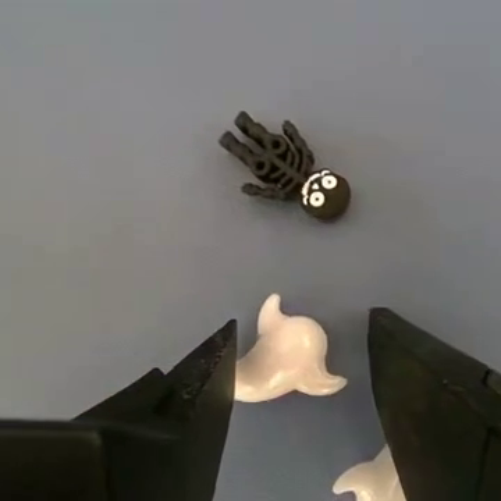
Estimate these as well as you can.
Prompt: Which has less clearance from the photo's bottom edge, the black skeleton @ column 284, row 164 or the white ghost trinket @ column 281, row 354?
Response: the white ghost trinket

Prompt: Cropping away the upper part of the picture bit by bit, which of the black skeleton @ column 284, row 164 or the white ghost trinket @ column 281, row 354 is the last to remain?
Response: the white ghost trinket

